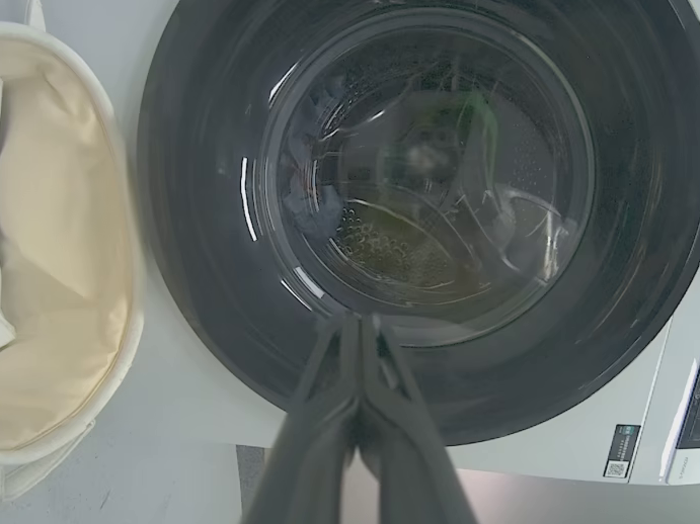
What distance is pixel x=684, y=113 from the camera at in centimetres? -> 36.1 cm
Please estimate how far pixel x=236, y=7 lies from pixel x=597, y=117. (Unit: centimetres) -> 29.9 cm
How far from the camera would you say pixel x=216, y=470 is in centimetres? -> 128.3 cm
